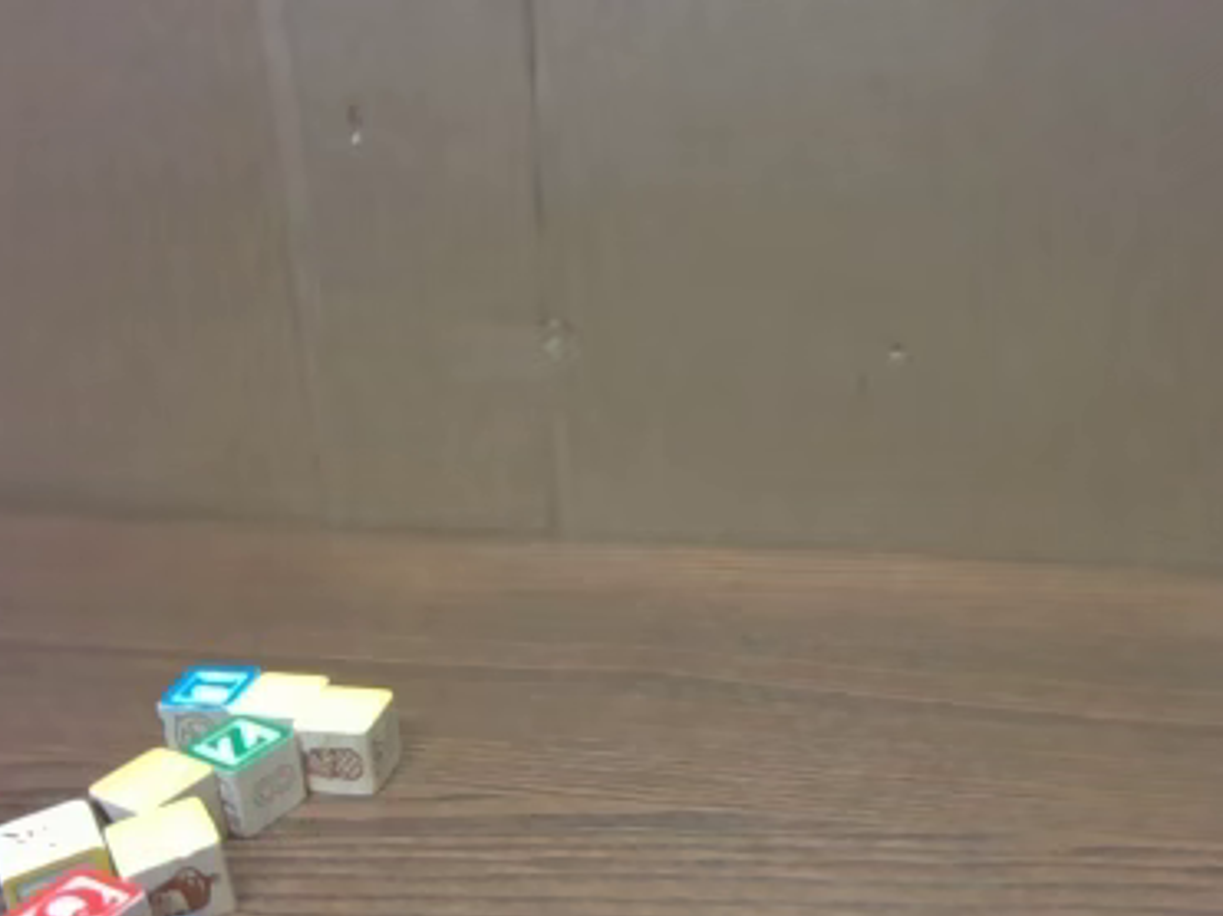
the green-printed cube located at <255, 756> range from camera:
39.2 centimetres.
width (the green-printed cube located at <255, 756>):
3.0 centimetres.
